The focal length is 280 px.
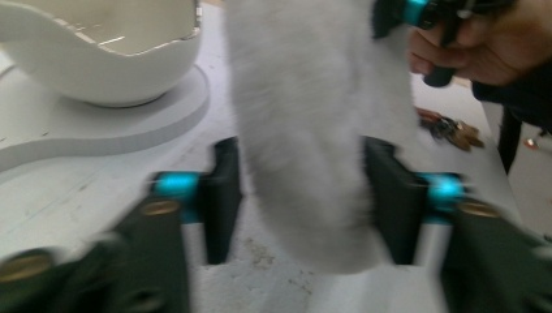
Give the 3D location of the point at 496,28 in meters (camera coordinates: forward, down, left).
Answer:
(0.190, -0.087, -0.150)

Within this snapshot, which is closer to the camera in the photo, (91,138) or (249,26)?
(249,26)

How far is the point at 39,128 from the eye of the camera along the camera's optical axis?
0.195m

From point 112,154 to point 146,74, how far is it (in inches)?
2.50

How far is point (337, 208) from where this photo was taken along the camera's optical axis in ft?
0.323

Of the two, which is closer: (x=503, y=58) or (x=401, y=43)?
(x=401, y=43)

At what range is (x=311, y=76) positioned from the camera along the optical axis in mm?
114

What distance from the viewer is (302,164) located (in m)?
0.111

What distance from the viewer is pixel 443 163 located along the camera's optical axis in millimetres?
268

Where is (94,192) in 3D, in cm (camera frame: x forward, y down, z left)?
(18.0, 2.3, 11.7)

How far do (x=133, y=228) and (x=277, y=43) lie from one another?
86 mm

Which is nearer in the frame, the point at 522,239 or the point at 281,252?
the point at 522,239

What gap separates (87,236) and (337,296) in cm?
14.4

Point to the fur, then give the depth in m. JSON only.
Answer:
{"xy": [306, 131], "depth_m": 0.112}

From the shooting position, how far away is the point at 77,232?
0.520 feet

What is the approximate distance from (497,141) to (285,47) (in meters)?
0.324

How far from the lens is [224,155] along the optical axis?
0.093 metres

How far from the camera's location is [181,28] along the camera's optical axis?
0.238 meters
